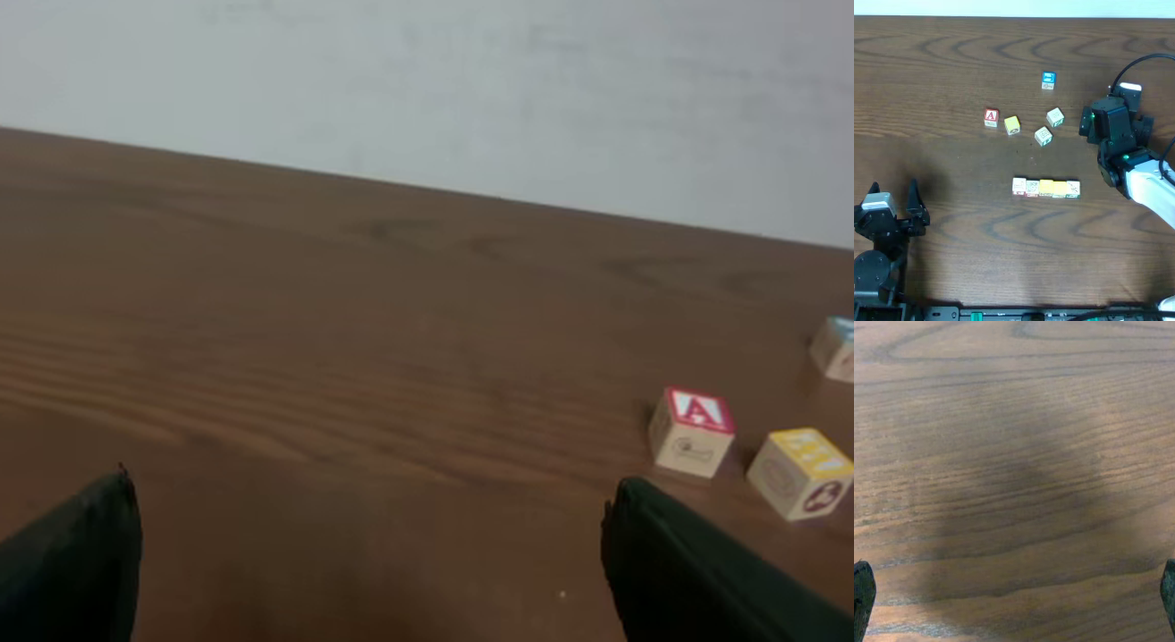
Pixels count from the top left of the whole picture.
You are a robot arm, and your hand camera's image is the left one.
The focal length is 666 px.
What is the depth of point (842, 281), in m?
0.55
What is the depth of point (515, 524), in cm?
29.9
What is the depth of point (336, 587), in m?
0.26
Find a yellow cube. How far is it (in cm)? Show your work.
Location: (806, 472)
Opposite edges: (765, 440), (836, 506)
Size in the image = sqrt((836 - 765)^2 + (506 - 440)^2) = 97 px
Real size: about 4.4 cm
Depth = focal length * real size / size in the image = 666 * 4.4 / 97 = 30.2 cm
